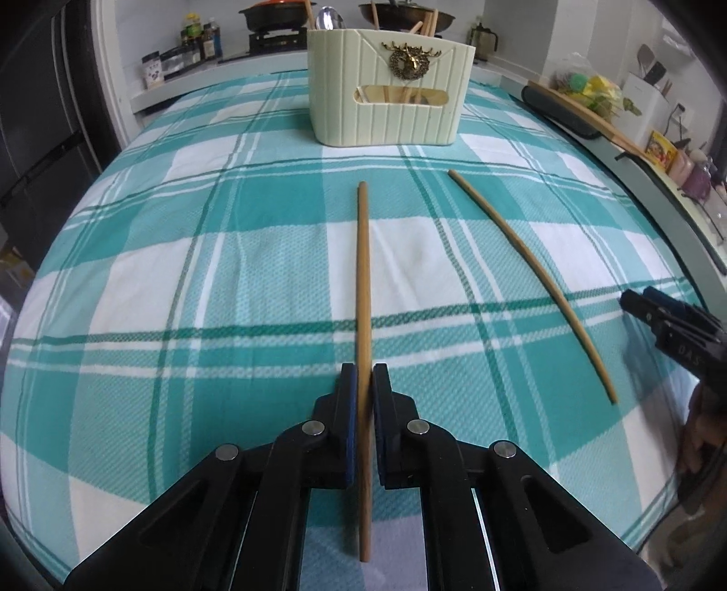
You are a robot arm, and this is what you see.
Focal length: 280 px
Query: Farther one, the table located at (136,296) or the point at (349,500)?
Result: table located at (136,296)
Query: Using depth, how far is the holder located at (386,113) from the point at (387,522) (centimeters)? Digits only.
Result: 29.9
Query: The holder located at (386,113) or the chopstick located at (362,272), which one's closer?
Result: chopstick
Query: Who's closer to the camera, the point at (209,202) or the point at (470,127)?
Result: point at (209,202)
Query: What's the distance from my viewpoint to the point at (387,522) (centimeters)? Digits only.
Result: 8.7
